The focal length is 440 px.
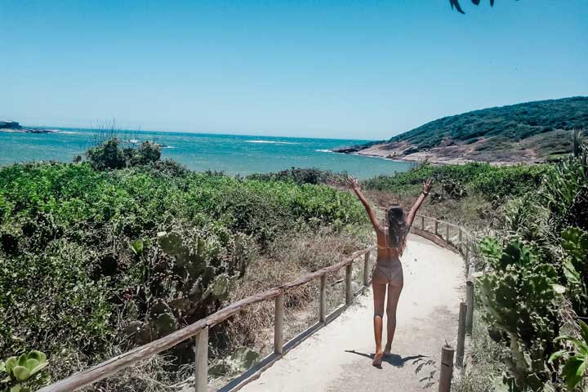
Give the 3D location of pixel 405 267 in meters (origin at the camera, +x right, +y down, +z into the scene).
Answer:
(2.87, 1.84, 11.46)

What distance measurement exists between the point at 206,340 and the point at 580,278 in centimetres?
388

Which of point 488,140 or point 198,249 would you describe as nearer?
point 198,249

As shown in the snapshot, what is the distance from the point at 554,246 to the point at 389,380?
11.5ft

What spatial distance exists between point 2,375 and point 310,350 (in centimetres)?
348

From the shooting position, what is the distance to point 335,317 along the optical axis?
7.27m

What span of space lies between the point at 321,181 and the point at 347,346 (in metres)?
22.4

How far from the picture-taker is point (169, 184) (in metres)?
16.1

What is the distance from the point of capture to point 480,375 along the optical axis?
480cm

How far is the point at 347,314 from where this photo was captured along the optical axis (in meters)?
7.50

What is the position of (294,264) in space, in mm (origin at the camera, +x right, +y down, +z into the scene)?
(9, 1450, 9453)

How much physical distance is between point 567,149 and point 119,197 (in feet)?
169

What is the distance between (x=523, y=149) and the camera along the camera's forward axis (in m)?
63.7

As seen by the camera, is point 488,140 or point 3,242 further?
point 488,140

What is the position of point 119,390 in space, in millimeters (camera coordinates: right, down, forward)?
(-1812, 2025, 4621)

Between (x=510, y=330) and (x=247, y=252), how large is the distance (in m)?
4.37

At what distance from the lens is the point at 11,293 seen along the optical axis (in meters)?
4.31

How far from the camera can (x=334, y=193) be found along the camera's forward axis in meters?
15.9

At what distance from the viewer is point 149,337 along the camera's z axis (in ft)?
17.1

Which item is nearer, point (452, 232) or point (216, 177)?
point (452, 232)

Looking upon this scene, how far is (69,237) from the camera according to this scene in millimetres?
6996

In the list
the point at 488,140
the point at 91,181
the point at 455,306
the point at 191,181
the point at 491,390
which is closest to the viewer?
the point at 491,390

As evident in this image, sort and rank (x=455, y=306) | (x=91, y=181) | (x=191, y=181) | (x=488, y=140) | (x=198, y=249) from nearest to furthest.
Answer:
(x=198, y=249), (x=455, y=306), (x=91, y=181), (x=191, y=181), (x=488, y=140)
